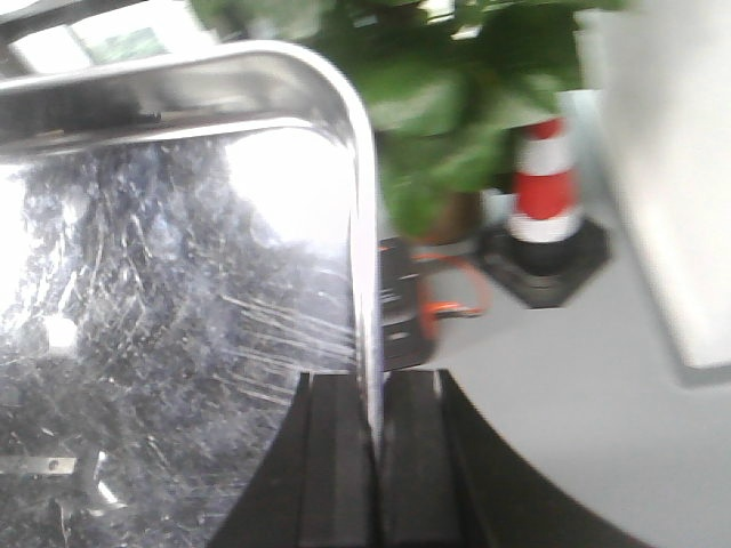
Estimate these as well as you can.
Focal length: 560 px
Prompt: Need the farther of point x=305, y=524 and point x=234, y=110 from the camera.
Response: point x=234, y=110

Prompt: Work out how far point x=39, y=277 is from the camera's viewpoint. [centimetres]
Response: 19.3

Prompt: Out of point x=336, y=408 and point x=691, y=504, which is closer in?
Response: point x=336, y=408

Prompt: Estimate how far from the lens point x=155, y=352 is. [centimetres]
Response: 17.4

